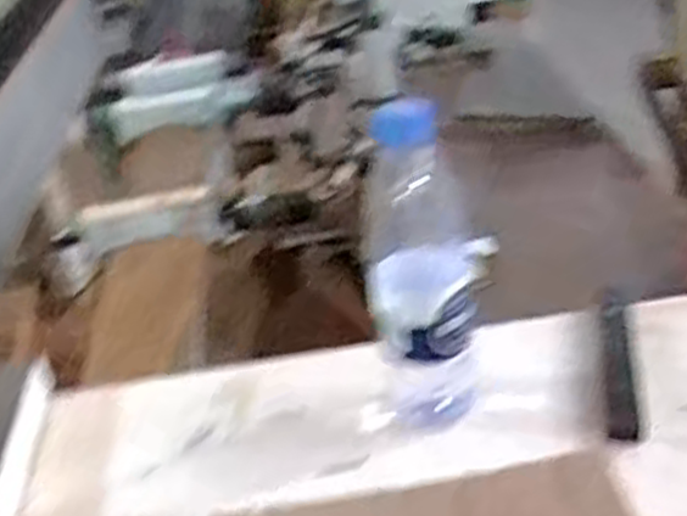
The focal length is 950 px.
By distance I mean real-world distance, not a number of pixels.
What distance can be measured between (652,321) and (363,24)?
102.4 centimetres

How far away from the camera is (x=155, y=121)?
6.944ft

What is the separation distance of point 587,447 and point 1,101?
2.135 metres

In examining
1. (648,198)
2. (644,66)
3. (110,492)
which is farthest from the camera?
(644,66)

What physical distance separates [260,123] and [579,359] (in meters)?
1.508

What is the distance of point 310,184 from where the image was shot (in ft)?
5.097

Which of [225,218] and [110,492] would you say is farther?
[225,218]

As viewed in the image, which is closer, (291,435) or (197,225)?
(291,435)

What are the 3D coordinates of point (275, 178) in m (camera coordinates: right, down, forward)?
(-0.111, -0.130, 1.555)

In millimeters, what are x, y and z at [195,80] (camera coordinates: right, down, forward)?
(-335, -400, 2150)

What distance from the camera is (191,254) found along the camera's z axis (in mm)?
1297

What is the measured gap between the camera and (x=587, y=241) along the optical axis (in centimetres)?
148.5

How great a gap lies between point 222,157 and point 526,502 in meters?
1.871

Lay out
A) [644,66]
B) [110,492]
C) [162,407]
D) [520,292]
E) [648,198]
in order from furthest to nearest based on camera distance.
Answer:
1. [644,66]
2. [520,292]
3. [648,198]
4. [162,407]
5. [110,492]

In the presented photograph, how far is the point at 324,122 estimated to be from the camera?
2042 mm

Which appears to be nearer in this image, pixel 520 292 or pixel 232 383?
pixel 232 383

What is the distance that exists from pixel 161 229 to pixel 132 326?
241 millimetres

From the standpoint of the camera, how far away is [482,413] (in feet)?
2.239

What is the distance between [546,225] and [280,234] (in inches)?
17.41

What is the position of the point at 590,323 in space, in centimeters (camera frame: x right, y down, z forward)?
(19.0, 5.0, 73.2)

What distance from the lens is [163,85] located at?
2.175m

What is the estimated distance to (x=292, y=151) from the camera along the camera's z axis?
2.178 meters

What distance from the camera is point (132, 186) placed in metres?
2.371
